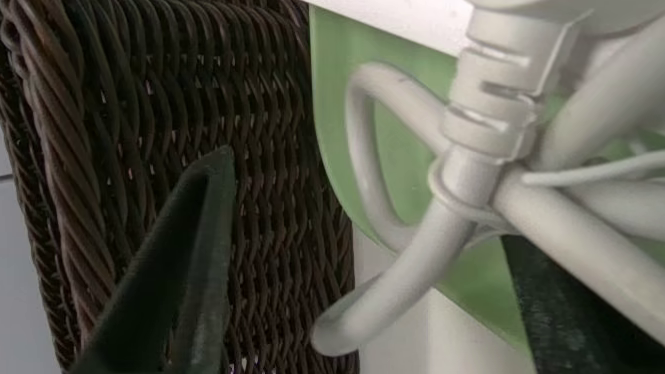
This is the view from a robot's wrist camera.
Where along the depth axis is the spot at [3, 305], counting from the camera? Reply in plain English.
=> In this image, the depth of the spot at [3, 305] is roughly 0.350 m.
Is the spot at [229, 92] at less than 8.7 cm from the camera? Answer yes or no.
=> no
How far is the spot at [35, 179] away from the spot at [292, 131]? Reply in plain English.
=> The actual distance between the spot at [35, 179] and the spot at [292, 131] is close to 0.177 m.
